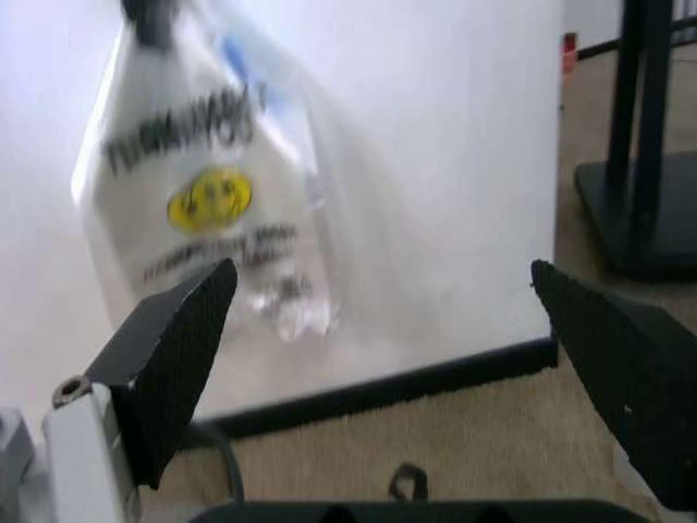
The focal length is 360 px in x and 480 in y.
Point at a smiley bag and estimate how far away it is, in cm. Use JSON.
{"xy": [194, 174], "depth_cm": 50.5}
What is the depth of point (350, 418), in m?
0.66
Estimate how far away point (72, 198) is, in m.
0.53
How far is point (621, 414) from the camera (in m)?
0.08
